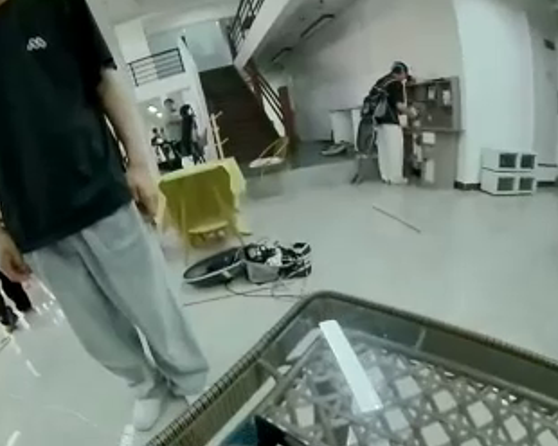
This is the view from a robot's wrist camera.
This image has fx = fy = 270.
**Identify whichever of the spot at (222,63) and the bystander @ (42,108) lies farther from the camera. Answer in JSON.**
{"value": "spot at (222,63)"}

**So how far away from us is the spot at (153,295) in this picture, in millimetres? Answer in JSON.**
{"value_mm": 627}

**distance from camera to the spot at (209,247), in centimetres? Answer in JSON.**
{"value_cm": 237.7}

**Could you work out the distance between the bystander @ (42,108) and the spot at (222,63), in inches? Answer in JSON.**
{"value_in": 368.3}

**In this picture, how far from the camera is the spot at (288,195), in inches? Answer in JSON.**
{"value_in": 146.5}

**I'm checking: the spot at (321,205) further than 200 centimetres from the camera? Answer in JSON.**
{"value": true}

